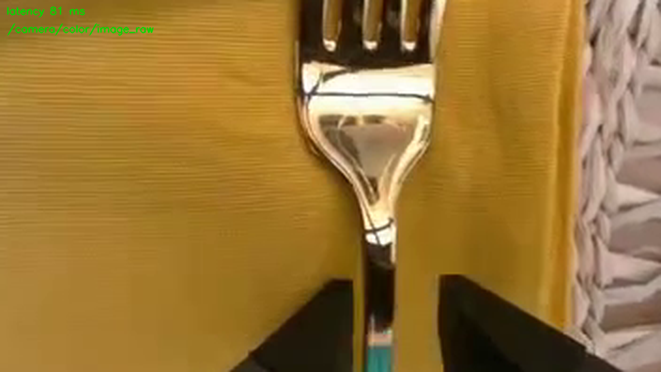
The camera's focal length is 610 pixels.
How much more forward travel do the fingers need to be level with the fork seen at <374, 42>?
Close to 0.3 inches.
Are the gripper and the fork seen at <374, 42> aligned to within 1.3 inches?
No
